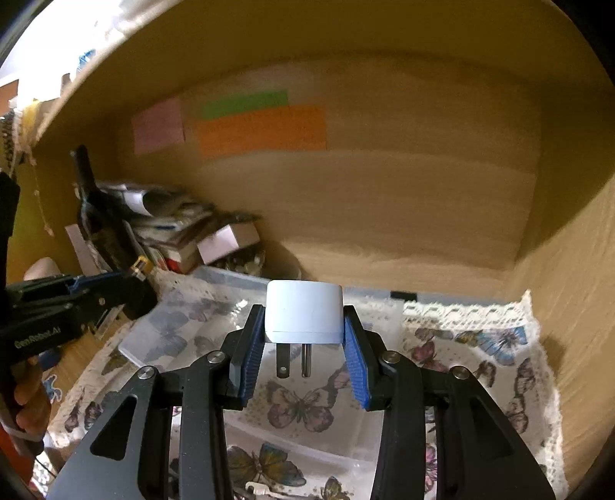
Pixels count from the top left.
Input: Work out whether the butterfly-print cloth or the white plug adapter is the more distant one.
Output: the butterfly-print cloth
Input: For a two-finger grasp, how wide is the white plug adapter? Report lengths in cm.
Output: around 3.6 centimeters
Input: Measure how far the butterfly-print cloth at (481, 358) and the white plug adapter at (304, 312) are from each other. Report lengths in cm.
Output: around 26.1 centimeters
